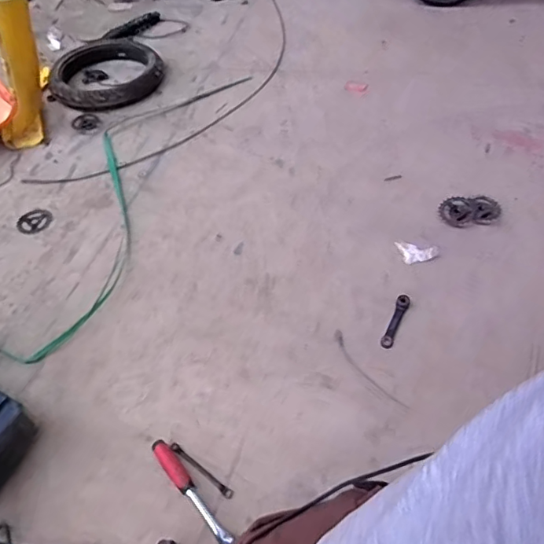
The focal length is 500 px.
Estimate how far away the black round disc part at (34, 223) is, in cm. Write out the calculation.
Edge pixels: (17, 229), (52, 213)
True span across the line of sight: about 10.0 cm
Apparent span = sqrt((52 - 17)^2 + (229 - 213)^2) = 38 px
Depth = focal length * true span / apparent span = 500 * 10.0 / 38 = 131.6 cm
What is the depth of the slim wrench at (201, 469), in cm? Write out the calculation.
Edge pixels: (170, 444), (232, 497)
True span across the line of sight: about 13.9 cm
Apparent span = sqrt((232 - 170)^2 + (497 - 444)^2) = 82 px
Depth = focal length * true span / apparent span = 500 * 13.9 / 82 = 84.8 cm
